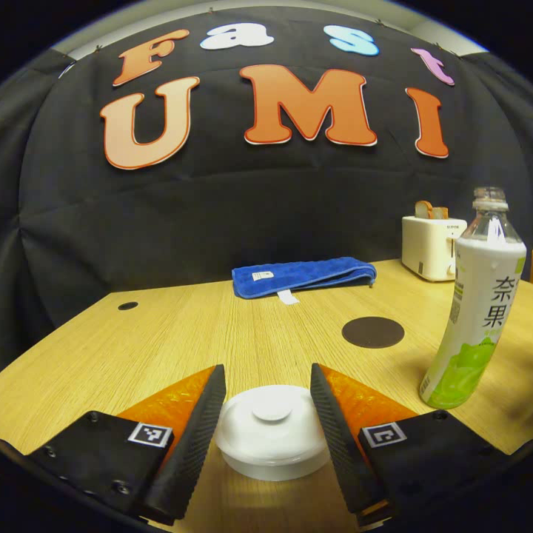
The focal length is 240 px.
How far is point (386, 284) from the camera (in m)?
0.494
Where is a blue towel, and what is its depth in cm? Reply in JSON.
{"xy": [260, 280], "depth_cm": 58.1}
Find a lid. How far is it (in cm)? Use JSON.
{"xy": [269, 437], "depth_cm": 10.0}
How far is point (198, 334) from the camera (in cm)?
38.3
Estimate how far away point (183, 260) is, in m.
0.633
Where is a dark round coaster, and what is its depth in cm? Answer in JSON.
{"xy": [371, 332], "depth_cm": 32.0}
